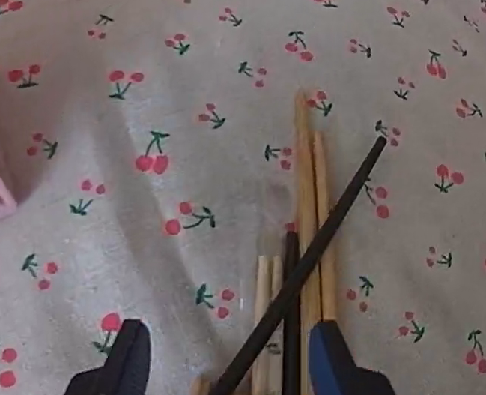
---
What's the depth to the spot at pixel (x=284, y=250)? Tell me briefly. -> Looks like 0.162 m.
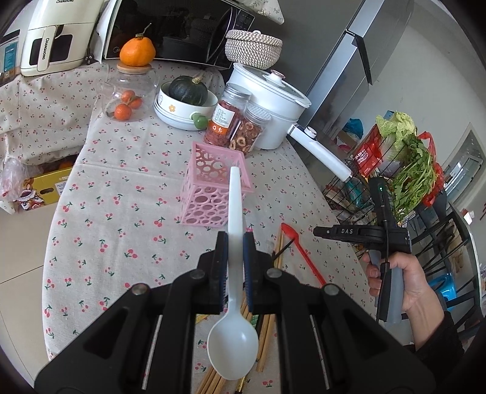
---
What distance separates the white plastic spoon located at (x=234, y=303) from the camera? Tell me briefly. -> About 0.116 m.
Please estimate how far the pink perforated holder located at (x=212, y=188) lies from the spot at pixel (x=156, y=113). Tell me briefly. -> It's about 0.302 m.
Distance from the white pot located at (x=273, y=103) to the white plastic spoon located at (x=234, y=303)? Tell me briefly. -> About 0.393 m apart.
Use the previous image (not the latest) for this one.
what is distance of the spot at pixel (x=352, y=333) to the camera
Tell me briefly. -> Estimated at 0.154 m.
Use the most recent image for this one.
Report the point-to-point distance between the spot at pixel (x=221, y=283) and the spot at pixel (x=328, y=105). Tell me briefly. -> roughly 0.784 m
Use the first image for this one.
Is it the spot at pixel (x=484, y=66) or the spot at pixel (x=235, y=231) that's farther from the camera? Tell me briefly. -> That's the spot at pixel (x=484, y=66).
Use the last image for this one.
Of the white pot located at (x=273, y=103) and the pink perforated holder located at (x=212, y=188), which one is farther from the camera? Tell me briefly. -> It would be the white pot.
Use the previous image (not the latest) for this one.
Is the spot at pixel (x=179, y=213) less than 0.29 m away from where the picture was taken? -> yes
